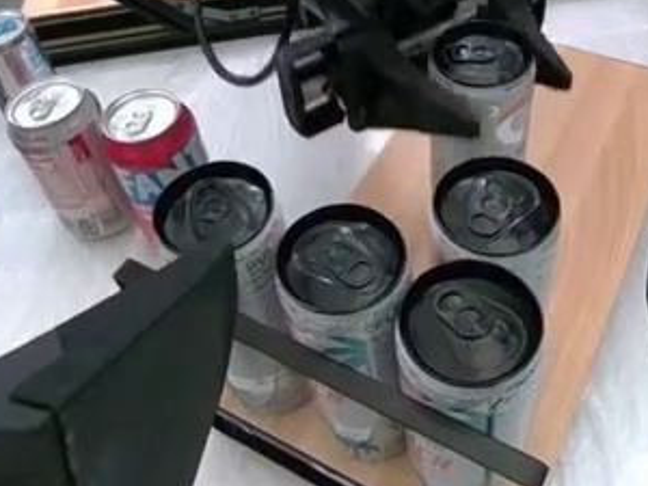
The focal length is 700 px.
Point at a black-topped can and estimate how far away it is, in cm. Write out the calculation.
Pixel: (497, 206)
Opposite edges: (436, 192), (557, 243)
Span in pixels = √((557 - 436)² + (243 - 192)²) = 131 px
Actual span ≈ 5.6 cm
Distance from the camera = focal length · actual span / span in pixels = 700 · 5.6 / 131 = 29.9 cm
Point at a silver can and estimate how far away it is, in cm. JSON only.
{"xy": [55, 109], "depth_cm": 47.9}
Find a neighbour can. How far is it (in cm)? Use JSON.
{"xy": [214, 208], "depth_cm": 31.0}
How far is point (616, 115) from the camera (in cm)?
54.2
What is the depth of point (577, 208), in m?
0.484
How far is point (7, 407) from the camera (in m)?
0.061
